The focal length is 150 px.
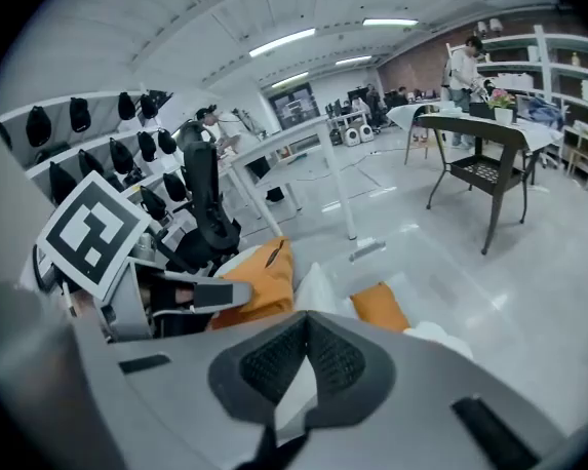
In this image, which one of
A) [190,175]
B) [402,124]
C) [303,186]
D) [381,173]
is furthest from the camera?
[303,186]

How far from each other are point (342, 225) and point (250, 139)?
4.564 feet

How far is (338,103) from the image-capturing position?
329.7 cm

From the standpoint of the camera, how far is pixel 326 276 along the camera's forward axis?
0.632 meters

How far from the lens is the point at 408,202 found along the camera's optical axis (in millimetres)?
1076

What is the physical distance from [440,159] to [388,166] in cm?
72.1

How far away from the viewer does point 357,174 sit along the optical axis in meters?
1.879

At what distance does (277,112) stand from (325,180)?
5007 mm

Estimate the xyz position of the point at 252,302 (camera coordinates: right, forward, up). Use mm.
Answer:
(-52, 183, -83)

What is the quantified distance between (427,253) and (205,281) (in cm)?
69.5

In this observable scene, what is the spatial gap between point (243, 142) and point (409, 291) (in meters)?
1.981

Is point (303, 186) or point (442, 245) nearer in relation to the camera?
point (442, 245)

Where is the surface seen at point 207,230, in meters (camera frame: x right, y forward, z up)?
(-0.500, 0.849, 0.027)

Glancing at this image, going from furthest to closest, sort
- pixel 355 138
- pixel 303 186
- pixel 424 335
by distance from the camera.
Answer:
1. pixel 355 138
2. pixel 303 186
3. pixel 424 335

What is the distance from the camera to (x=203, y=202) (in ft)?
2.637

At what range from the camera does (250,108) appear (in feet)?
12.417

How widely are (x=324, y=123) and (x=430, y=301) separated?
95.9 cm

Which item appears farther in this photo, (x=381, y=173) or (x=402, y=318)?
(x=381, y=173)

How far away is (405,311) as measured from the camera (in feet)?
1.825

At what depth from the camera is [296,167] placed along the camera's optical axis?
0.905 meters

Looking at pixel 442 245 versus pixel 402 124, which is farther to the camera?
pixel 402 124

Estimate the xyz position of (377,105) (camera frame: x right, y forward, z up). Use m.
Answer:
(2.334, 3.343, 3.822)

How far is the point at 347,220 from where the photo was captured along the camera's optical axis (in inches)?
38.50
